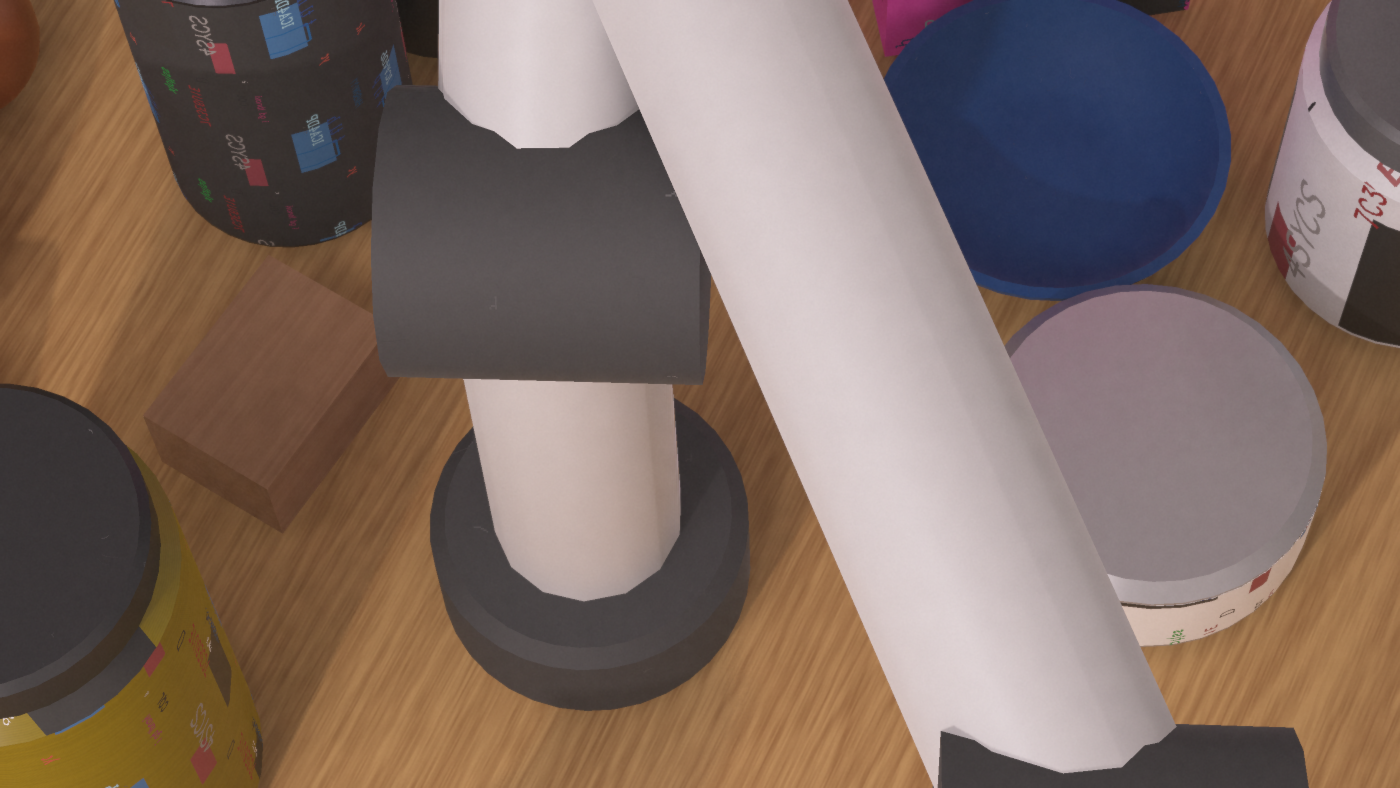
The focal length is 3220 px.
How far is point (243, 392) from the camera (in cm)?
78.9
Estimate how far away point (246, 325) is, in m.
0.797
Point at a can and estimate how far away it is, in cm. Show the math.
Position in the image: (1177, 449)
Endpoints: (1121, 285), (1264, 601)
Span in the image = √((1264 - 1121)² + (601 - 285)²) = 347 px
Real span ≈ 8.4 cm
Depth = focal length × real span / span in the image = 3220 × 8.4 / 347 = 77.9 cm
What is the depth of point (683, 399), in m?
0.815
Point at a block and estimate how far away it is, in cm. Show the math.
Position in the image: (271, 394)
Endpoints: (204, 485), (344, 298)
Span in the image = √((344 - 204)² + (485 - 298)²) = 234 px
Real span ≈ 5.8 cm
Depth = focal length × real span / span in the image = 3220 × 5.8 / 234 = 79.8 cm
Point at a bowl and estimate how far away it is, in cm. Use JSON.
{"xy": [1063, 141], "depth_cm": 84.1}
